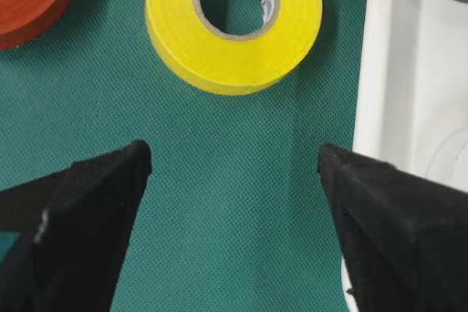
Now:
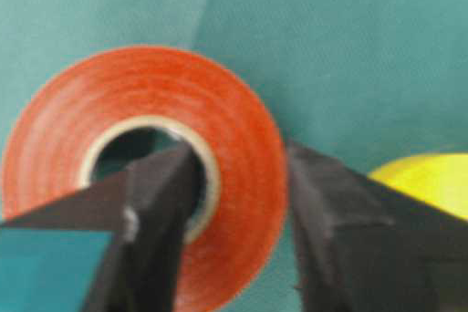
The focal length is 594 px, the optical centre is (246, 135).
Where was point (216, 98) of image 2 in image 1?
out of view
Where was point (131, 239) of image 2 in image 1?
on the gripper
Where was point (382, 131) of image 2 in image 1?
out of view
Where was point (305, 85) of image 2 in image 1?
out of view
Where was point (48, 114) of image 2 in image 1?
out of view
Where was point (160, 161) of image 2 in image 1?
on the gripper
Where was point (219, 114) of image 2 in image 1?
out of view
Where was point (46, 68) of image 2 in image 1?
out of view
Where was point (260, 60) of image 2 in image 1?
out of view
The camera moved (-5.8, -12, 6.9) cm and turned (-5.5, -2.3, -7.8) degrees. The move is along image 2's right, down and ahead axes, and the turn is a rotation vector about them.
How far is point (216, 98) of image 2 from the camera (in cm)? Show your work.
Same point in image 1: out of view, so can't triangulate
Depth by eye ≈ 15.7 cm
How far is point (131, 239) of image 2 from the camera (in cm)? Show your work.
Same point in image 1: it moves with the camera, so can't triangulate
Depth by eye ≈ 9.5 cm
